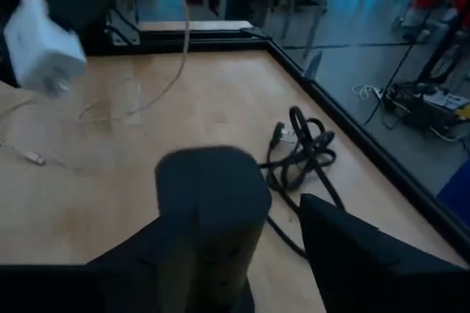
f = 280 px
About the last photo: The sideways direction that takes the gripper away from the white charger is right.
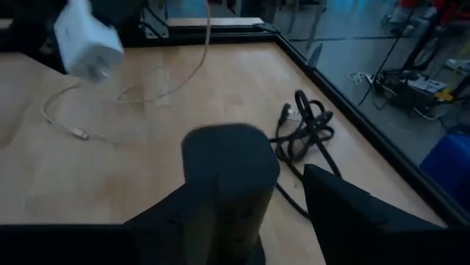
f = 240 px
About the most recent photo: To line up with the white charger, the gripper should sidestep left.
